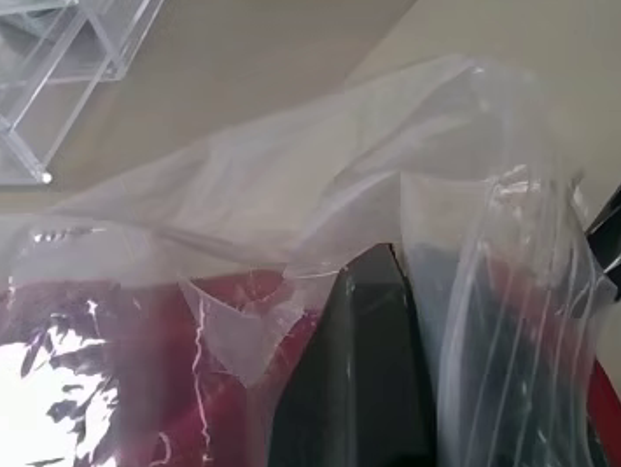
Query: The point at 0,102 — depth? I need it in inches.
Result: Approx. 11.1 inches.
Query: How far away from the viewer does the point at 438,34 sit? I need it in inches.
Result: Approx. 10.6 inches.
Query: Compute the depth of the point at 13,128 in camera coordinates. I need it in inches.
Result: Approx. 10.3 inches.
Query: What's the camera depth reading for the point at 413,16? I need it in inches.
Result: Approx. 11.0 inches.
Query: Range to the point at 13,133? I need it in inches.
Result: Approx. 10.3 inches.
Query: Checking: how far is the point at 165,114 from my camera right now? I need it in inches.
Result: Approx. 10.9 inches.
